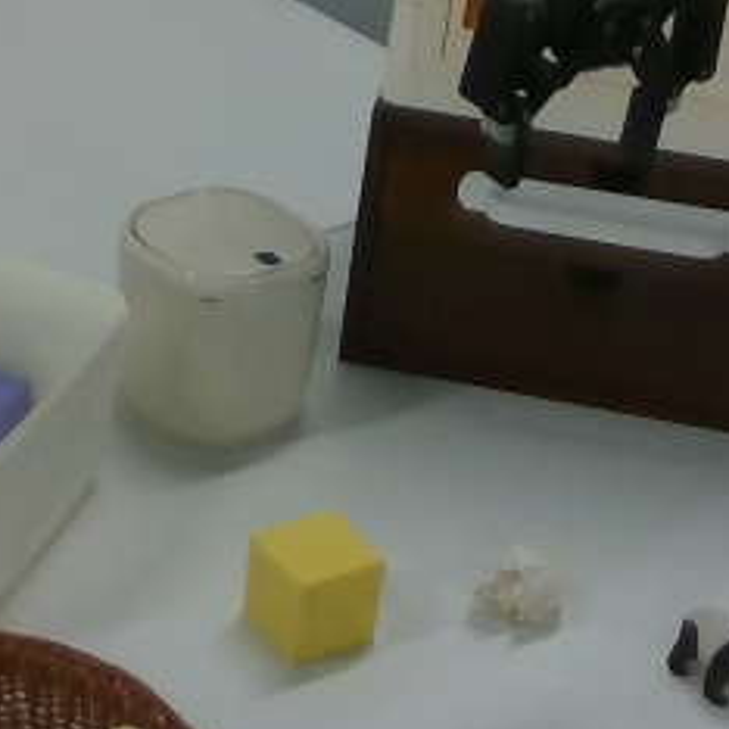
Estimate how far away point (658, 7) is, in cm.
95.8
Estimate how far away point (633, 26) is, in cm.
95.4
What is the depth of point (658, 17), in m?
0.949
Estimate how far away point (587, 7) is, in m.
0.933
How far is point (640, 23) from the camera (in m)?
0.948
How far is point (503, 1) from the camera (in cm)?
91.9
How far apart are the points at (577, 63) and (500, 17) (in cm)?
5.0
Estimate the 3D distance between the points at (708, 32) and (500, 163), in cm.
13.2
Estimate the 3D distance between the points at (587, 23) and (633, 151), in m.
0.108
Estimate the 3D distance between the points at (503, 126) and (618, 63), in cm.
6.9
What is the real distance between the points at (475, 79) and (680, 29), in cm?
13.0
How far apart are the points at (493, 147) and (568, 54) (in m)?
0.061
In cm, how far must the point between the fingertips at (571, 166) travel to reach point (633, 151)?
4.3
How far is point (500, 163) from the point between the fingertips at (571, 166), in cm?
5.7
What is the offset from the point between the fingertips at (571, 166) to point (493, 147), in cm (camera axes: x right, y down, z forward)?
-4.6, -0.5, -3.7
